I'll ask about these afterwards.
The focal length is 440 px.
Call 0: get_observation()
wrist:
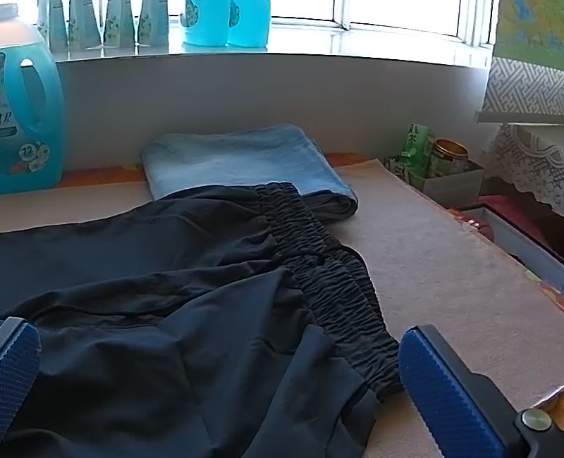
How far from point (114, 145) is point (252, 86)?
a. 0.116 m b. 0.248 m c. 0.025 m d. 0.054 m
b. 0.248 m
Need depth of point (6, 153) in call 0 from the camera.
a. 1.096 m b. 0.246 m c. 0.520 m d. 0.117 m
c. 0.520 m
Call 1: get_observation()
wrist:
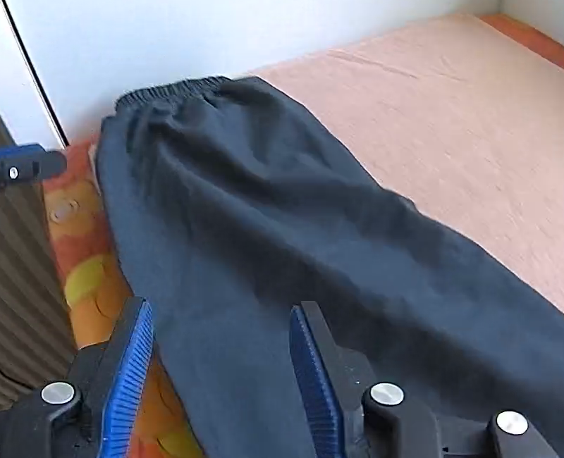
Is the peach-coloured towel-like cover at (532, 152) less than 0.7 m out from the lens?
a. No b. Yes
b. Yes
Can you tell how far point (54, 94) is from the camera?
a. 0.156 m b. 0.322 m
b. 0.322 m
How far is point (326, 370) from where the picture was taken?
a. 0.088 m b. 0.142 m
a. 0.088 m
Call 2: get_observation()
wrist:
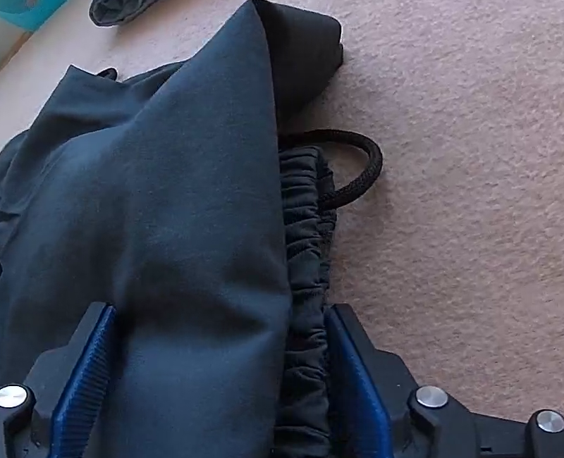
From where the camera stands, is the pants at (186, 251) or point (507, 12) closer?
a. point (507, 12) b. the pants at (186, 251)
b. the pants at (186, 251)
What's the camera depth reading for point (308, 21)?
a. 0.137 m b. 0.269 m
a. 0.137 m
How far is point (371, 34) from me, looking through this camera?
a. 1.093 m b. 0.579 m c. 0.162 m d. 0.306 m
c. 0.162 m
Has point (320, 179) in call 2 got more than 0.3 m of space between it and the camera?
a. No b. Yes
a. No
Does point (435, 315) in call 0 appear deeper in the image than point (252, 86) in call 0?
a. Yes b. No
b. No
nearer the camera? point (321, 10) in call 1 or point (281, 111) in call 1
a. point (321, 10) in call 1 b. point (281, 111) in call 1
b. point (281, 111) in call 1
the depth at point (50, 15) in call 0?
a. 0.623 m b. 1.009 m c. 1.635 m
a. 0.623 m
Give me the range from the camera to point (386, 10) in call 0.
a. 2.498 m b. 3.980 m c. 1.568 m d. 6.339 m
c. 1.568 m
